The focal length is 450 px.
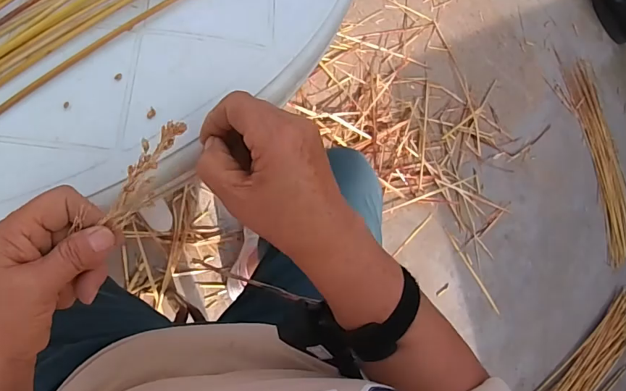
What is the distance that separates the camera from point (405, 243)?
117.4 cm

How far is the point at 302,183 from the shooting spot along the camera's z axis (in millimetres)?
249

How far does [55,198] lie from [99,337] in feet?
0.755

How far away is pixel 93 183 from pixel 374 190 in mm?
399

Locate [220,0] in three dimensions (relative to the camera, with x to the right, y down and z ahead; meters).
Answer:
(-0.065, -0.155, 0.326)

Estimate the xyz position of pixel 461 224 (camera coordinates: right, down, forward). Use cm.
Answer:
(43.9, 7.9, 124.3)

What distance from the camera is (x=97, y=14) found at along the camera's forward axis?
283mm

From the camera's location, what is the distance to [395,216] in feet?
3.821

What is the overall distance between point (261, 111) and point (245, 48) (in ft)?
0.312

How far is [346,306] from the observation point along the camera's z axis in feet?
0.948

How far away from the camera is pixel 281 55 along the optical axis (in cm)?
33.3

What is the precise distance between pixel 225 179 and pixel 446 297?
1.065 metres

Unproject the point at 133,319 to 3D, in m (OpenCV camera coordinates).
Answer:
(-0.185, 0.133, 0.432)

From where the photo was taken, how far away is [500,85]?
1455mm

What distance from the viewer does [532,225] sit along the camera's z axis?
1.349 metres

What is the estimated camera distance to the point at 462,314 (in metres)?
1.196
